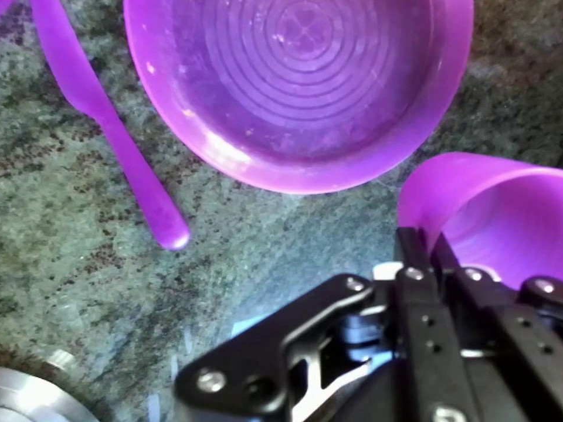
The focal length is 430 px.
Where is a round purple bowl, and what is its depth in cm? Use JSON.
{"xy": [302, 87], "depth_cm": 25.8}
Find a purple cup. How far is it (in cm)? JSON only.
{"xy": [526, 218], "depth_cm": 20.1}
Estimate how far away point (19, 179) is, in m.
0.267
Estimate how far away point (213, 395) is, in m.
0.082
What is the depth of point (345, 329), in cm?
11.8
